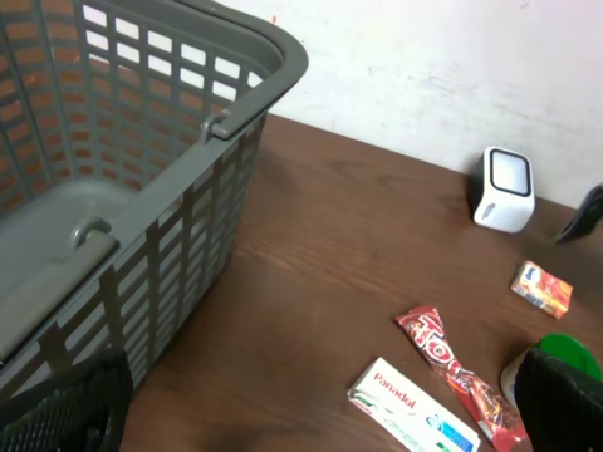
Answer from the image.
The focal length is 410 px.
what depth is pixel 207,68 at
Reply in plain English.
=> Roughly 371 millimetres from the viewpoint.
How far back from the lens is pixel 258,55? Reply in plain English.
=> Roughly 336 millimetres.
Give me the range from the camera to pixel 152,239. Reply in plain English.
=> About 232 millimetres.
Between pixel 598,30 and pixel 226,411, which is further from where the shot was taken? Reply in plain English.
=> That would be pixel 598,30.
